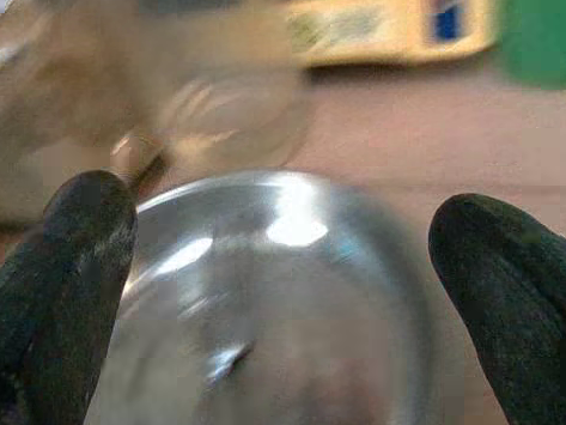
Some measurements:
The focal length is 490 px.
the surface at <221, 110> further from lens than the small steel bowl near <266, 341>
Yes
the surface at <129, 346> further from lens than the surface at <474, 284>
Yes
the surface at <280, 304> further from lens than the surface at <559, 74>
No
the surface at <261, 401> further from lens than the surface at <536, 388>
Yes
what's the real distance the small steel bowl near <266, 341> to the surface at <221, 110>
Somewhere around 4.8 inches.
